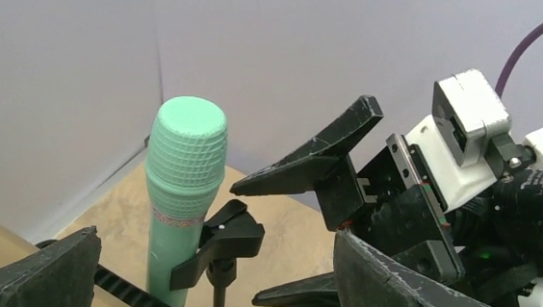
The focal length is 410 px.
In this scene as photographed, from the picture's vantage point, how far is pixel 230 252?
30.2 centimetres

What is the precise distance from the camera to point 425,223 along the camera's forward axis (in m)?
0.25

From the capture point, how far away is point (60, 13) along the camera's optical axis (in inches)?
20.51

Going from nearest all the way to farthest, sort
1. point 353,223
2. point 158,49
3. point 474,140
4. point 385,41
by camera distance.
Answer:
1. point 474,140
2. point 353,223
3. point 385,41
4. point 158,49

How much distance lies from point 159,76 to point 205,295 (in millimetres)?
416

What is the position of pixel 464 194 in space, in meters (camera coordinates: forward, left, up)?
(0.247, -0.111, -0.024)

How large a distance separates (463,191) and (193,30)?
54.3cm

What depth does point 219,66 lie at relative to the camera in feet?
2.29

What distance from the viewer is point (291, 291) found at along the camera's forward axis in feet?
0.88

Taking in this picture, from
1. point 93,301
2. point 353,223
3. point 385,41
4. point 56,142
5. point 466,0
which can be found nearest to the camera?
point 93,301

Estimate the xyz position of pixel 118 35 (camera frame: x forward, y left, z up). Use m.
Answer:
(0.631, 0.237, 0.183)

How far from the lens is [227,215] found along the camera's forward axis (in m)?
0.31

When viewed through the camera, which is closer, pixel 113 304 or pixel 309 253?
pixel 113 304

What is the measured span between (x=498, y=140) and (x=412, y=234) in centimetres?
7.4

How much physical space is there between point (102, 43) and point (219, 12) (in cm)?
18.3

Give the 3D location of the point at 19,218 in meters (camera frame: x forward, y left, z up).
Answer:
(0.587, 0.379, -0.098)

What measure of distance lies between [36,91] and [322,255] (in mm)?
480

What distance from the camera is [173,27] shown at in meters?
0.69

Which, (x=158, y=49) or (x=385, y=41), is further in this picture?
(x=158, y=49)

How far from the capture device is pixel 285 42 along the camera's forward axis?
0.61m

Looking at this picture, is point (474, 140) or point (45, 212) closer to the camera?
point (474, 140)

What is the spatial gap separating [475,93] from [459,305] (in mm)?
161

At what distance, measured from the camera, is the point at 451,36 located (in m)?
0.51
